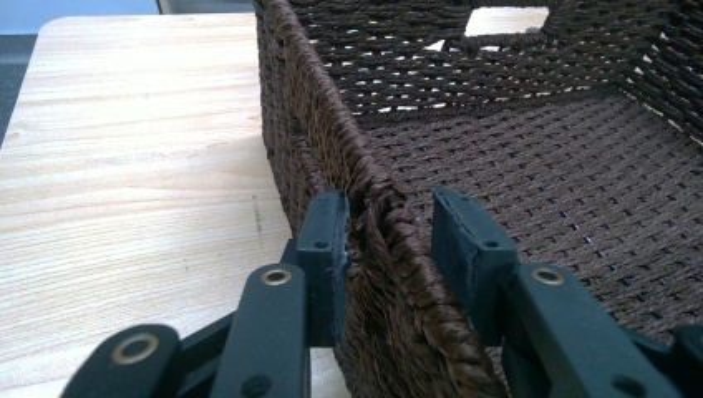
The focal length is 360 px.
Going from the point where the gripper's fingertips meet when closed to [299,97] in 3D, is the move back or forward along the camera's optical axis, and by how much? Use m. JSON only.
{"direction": "forward", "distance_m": 0.027}

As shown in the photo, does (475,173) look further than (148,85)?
No

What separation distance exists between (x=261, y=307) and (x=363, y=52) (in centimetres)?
21.7

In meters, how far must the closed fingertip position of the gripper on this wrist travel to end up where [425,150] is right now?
0.156

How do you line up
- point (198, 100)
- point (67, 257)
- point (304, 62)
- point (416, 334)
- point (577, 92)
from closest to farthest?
point (416, 334) < point (304, 62) < point (67, 257) < point (198, 100) < point (577, 92)

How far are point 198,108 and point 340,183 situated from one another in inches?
9.17

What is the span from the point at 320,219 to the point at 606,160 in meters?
0.284

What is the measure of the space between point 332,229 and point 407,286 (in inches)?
0.78

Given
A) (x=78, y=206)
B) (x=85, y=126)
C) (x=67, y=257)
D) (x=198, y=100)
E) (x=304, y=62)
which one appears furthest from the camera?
(x=198, y=100)

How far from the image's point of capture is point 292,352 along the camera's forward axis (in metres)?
0.053

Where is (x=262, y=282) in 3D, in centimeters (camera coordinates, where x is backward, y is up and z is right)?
(-6.8, -1.6, -1.7)

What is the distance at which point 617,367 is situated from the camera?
0.049m

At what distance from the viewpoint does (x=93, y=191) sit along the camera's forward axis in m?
0.225

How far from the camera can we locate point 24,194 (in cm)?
21.7

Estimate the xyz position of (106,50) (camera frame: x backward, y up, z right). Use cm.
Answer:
(-32.1, 13.4, -22.1)

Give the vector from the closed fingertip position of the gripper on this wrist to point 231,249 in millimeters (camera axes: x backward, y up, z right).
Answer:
(-98, -22, -81)

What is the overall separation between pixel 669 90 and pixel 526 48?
14.4 centimetres

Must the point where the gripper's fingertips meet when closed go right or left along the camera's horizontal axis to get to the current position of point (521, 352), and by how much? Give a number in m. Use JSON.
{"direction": "right", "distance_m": 0.022}

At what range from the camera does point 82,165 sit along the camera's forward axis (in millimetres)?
237

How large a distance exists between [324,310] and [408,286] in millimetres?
18

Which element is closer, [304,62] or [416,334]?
[416,334]

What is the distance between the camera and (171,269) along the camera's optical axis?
0.654ft

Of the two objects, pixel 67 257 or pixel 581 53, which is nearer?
pixel 67 257

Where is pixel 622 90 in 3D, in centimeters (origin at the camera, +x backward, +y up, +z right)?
(-34.6, 10.6, 26.2)

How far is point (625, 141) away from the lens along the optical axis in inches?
11.62

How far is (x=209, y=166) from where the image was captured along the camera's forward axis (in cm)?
25.0

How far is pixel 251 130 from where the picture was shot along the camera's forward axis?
0.279 m
